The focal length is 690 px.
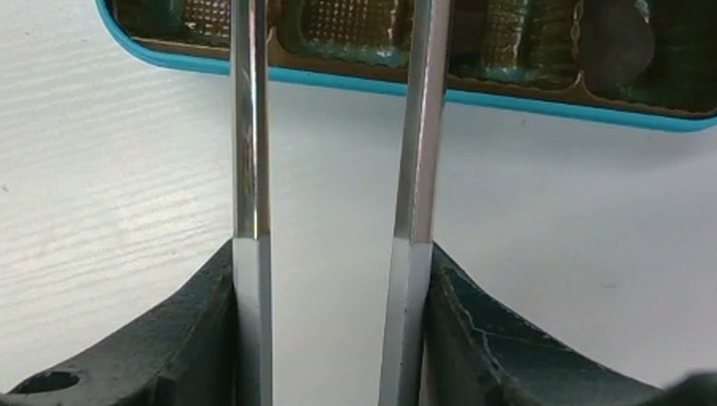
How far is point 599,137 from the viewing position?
24.5cm

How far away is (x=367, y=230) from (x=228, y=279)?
133 millimetres

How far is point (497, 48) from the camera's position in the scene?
8.39 inches

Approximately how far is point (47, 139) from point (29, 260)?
44mm

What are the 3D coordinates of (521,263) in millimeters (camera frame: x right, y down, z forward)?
(59, 22, 252)

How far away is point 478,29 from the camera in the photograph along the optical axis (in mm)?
213

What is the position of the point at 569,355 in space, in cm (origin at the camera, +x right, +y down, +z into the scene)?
(2.6, 1.9, 8.6)

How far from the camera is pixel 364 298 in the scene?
9.87 inches

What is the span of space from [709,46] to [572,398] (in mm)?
165

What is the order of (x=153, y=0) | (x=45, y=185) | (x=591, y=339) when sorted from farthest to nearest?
(x=591, y=339), (x=45, y=185), (x=153, y=0)

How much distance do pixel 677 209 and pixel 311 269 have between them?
13.4cm

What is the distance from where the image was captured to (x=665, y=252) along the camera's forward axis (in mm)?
255

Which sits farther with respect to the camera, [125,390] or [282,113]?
[282,113]

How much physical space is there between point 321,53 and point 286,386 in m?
0.121

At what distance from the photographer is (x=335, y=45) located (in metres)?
0.229

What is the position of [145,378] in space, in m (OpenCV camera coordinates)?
(-0.023, 0.019, 0.075)

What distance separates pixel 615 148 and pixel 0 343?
23.1 cm

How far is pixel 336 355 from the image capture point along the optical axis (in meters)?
0.254

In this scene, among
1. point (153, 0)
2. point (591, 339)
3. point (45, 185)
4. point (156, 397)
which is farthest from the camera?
point (591, 339)

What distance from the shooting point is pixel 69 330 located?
246 millimetres

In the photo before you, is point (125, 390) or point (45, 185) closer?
point (125, 390)

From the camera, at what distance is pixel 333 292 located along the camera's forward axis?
0.250 m

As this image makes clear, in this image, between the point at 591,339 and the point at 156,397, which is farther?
the point at 591,339
